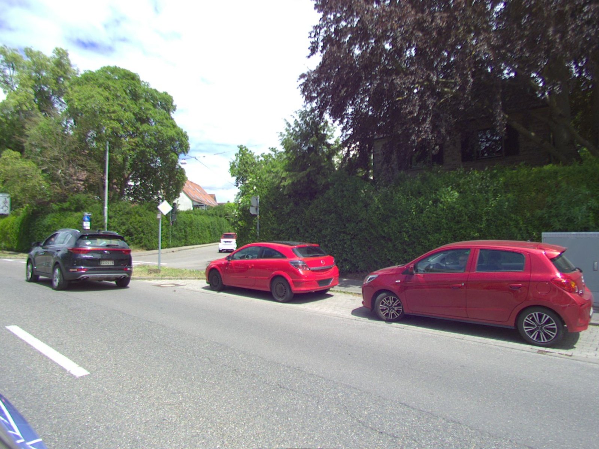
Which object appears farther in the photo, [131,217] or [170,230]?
[170,230]

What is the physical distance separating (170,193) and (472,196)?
2954cm

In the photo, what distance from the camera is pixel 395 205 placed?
38.9 feet

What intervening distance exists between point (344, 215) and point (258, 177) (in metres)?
5.24

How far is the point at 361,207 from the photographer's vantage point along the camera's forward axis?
12.4 meters

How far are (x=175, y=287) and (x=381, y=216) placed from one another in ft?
22.7

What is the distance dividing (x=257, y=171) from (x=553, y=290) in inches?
530

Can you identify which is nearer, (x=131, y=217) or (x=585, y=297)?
(x=585, y=297)

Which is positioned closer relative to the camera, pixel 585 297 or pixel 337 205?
pixel 585 297

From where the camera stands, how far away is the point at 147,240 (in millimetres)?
31379

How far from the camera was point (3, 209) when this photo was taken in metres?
28.5

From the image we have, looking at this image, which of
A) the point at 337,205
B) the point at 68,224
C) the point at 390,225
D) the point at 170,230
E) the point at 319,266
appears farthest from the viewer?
the point at 170,230

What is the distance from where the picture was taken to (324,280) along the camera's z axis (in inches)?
349

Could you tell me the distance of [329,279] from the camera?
354 inches

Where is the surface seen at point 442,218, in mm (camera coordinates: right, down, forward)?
(4064, -161, 10587)

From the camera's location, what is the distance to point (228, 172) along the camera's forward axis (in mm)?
17113

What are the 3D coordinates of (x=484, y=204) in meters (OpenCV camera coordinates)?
(4.88, -0.50, 9.83)

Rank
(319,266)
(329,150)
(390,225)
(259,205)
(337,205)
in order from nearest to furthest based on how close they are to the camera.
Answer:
(319,266), (390,225), (337,205), (329,150), (259,205)

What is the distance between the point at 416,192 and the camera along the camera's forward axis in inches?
455

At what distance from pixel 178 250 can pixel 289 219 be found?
2546cm

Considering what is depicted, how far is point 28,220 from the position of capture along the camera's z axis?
32567mm

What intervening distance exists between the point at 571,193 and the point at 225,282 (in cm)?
884

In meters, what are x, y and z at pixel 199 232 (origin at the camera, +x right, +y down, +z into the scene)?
(-11.63, 0.90, 43.60)
